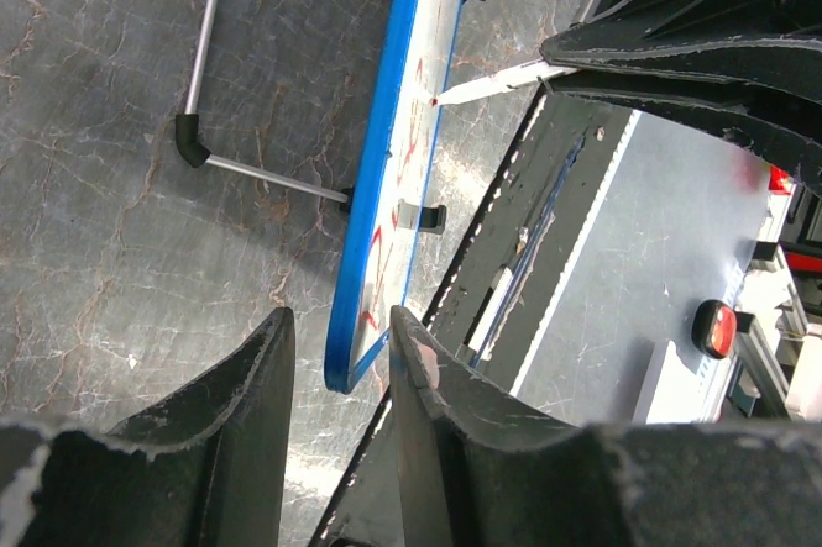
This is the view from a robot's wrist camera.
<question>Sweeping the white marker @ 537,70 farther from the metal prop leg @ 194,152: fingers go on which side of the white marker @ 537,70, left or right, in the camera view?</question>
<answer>Left</answer>
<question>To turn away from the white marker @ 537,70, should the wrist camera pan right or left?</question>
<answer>Left</answer>
